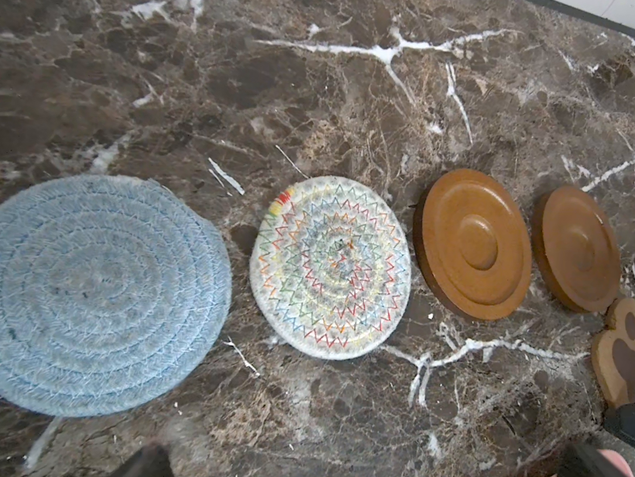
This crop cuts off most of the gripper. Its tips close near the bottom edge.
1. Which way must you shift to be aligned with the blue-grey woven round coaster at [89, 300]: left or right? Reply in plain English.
Looks like left.
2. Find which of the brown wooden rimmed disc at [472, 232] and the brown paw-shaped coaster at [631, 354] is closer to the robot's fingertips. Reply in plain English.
Closest is the brown wooden rimmed disc.
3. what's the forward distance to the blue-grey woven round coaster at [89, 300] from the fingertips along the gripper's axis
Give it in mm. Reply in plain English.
88 mm along the approach axis.
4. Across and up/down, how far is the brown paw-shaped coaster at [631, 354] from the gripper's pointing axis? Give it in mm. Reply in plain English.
You'd move 243 mm right and 155 mm down.
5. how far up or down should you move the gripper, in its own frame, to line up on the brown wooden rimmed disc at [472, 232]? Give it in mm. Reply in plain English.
The gripper should go 40 mm down.
